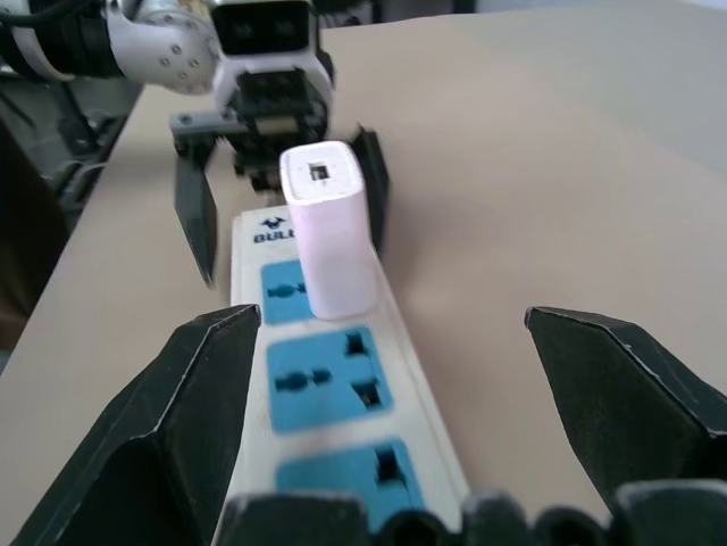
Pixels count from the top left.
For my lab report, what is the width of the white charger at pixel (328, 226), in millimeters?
About 25 mm.

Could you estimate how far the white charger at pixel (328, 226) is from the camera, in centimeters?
The camera is 14 cm from the white charger at pixel (328, 226).

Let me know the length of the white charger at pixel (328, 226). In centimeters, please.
6 cm or so.

